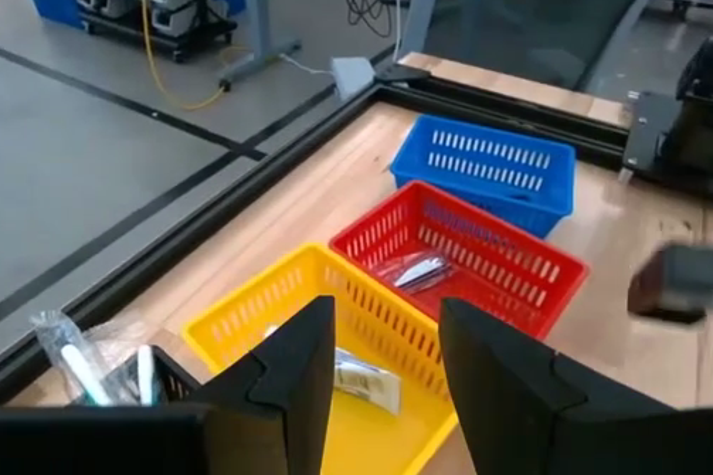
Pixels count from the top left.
In standard image coordinates, is the x value of the red basket at 516,277 less than half the image width?

No

If the robot shifts sideways to the camera's left, does it go away from or toward the blue basket at 506,170?

Away from

